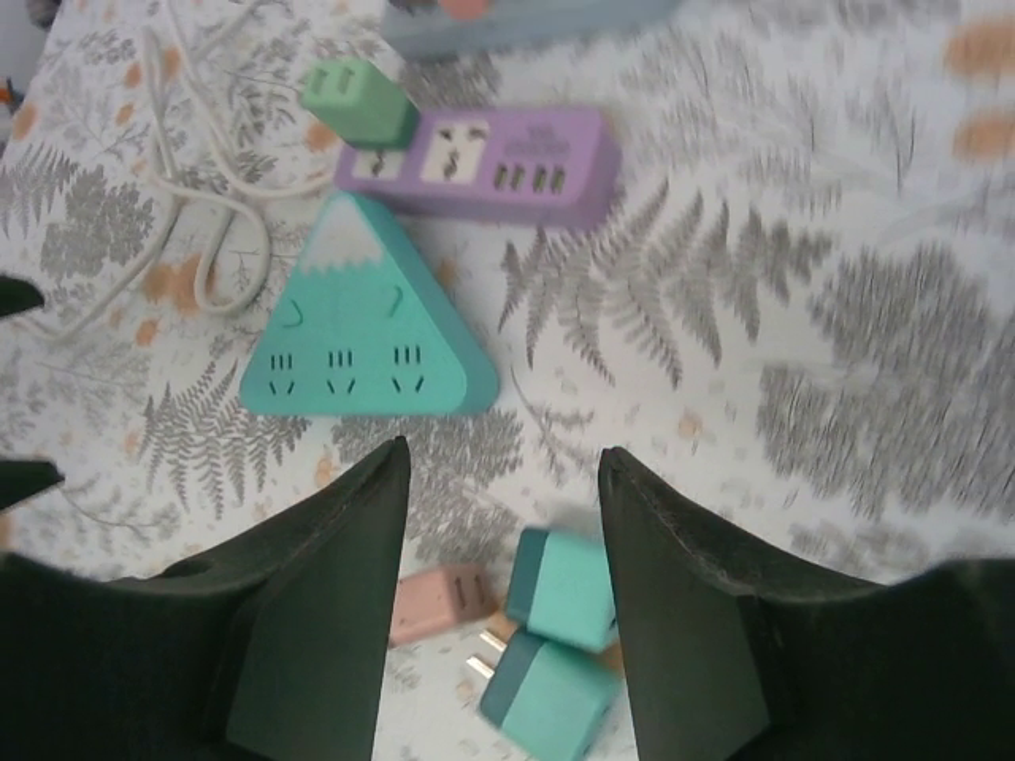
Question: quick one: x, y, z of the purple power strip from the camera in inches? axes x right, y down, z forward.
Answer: (-0.4, -4.2, 12.2)

